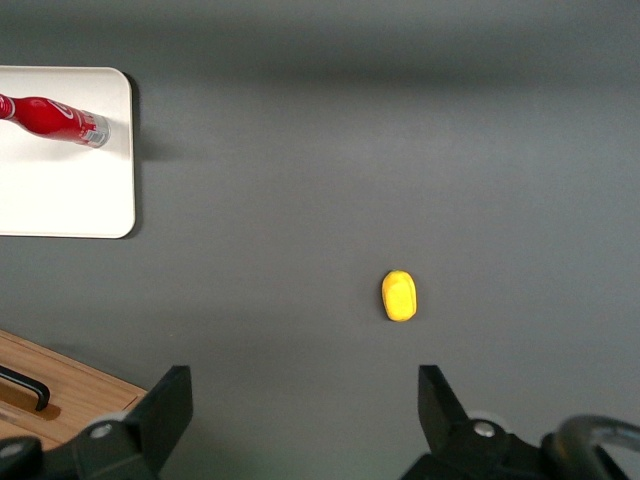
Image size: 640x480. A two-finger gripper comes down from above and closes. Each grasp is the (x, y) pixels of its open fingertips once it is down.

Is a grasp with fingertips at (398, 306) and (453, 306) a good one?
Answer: No

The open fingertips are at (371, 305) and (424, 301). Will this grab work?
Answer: Yes

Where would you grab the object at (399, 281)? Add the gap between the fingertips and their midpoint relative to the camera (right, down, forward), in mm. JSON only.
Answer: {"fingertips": [[375, 293], [419, 293]], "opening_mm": 69, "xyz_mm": [115, 84, 613]}

